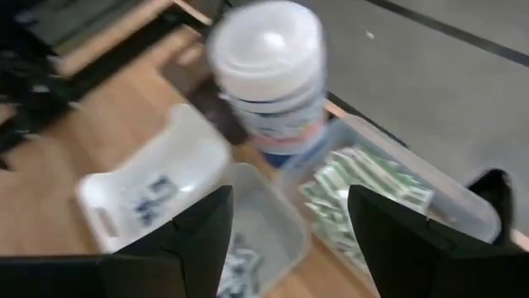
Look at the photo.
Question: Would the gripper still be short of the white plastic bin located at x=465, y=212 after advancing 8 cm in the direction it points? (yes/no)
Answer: yes

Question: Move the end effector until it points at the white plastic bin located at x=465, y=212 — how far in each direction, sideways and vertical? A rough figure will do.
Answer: right by 20 cm, then down by 11 cm

